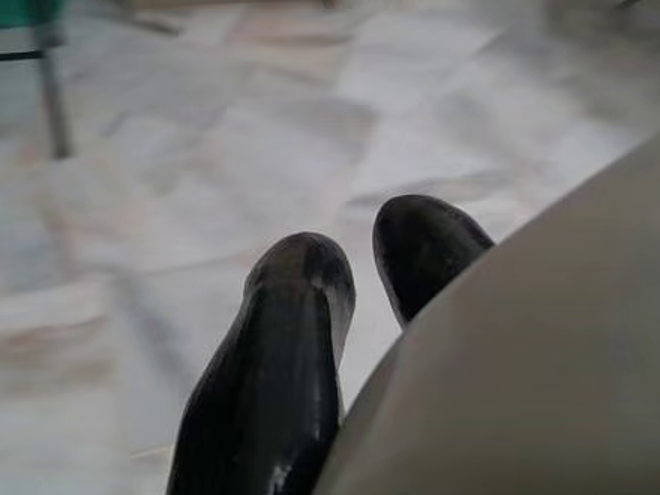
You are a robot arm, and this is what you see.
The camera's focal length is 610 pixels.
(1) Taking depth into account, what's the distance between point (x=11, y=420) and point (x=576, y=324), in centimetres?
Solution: 87.4 centimetres
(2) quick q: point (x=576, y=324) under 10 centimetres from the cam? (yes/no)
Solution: yes
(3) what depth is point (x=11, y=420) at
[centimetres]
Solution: 78.4 centimetres
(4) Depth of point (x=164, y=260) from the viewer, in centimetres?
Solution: 96.4 centimetres
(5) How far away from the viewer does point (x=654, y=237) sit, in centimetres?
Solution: 6.5 centimetres
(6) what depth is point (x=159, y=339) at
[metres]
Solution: 0.866 metres
